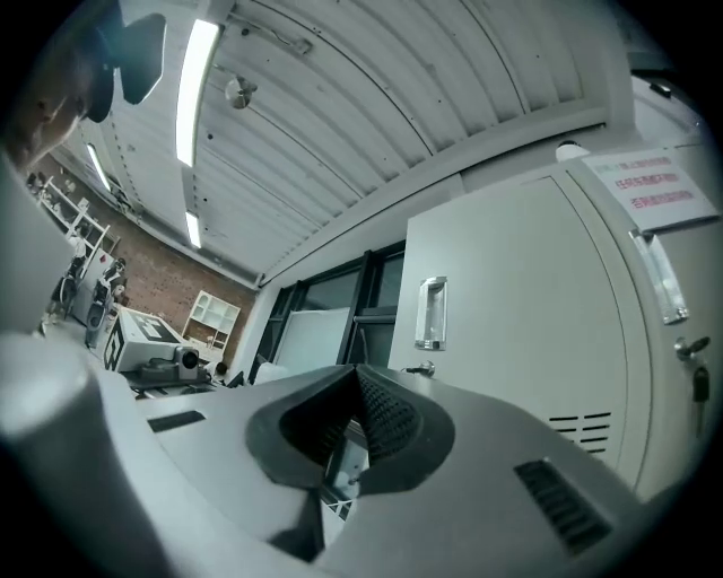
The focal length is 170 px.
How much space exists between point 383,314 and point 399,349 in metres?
1.016

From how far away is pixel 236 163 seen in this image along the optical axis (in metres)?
1.299

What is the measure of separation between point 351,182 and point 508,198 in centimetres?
146.0

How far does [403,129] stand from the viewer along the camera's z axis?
35.43 inches

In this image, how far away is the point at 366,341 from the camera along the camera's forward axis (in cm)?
136.0

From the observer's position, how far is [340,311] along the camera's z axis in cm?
181.1

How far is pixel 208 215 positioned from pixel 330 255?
226.1 cm

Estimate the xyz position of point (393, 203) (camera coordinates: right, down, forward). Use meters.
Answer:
(0.281, -0.638, 1.259)

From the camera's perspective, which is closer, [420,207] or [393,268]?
[420,207]

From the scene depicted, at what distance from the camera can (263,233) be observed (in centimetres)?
238.2

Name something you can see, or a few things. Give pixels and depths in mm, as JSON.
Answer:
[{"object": "label holder", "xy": [433, 314], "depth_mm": 220}, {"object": "door", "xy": [508, 304], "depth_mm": 154}]

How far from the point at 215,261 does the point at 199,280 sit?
619 mm

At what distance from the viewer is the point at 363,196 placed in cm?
152.3

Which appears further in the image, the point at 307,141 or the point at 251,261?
the point at 251,261

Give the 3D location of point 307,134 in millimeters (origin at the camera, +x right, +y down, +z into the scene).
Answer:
(-386, -1156, 1040)

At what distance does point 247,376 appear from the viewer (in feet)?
9.289

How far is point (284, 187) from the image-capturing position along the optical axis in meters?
1.558

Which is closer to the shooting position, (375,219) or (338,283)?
(375,219)
